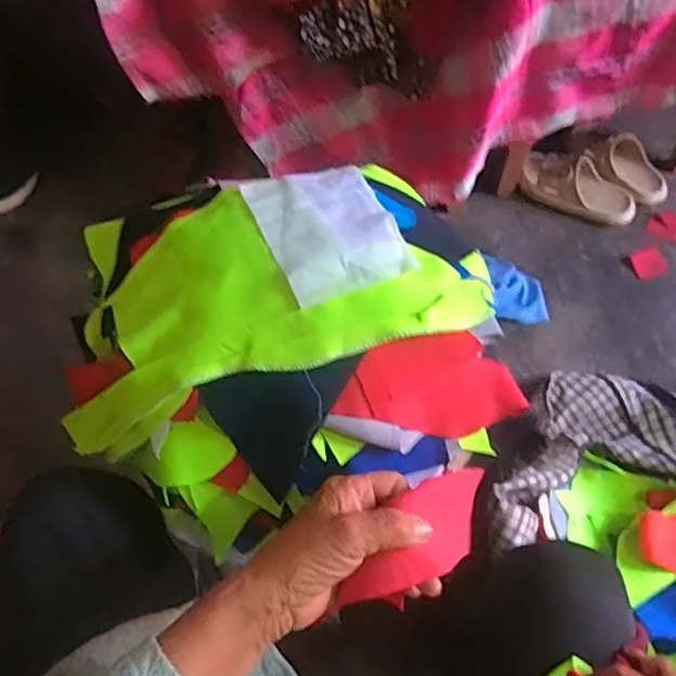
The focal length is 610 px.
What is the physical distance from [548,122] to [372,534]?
71.4 cm

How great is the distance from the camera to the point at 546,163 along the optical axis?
3.754 feet

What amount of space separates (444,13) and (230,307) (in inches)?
19.60

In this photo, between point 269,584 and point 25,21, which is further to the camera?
point 25,21

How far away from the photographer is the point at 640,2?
2.330 feet

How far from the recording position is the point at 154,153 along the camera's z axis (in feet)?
3.748

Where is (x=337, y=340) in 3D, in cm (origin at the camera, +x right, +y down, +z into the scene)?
(0.0, 0.2, 45.4)

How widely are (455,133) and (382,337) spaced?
1.749ft

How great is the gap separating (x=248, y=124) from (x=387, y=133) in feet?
0.674

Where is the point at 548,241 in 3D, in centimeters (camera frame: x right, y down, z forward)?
(38.0, -17.5, 110.4)

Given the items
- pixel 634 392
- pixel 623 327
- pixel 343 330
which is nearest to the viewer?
pixel 343 330

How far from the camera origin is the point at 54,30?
0.981 m

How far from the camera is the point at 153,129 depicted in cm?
112.2

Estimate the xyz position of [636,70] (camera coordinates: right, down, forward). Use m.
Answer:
(0.388, -0.347, 0.796)

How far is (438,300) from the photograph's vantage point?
48.3cm

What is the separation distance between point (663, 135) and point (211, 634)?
1.208 m

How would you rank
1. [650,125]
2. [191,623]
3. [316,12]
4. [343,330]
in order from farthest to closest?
[650,125] > [316,12] > [343,330] > [191,623]

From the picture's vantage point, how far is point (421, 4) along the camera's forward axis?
2.423ft

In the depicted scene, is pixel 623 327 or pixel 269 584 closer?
pixel 269 584

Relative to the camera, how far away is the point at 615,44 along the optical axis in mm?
758

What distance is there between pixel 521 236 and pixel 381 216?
658 millimetres

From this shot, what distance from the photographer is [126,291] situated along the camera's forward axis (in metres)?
0.507

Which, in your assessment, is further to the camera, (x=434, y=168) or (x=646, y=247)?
(x=646, y=247)
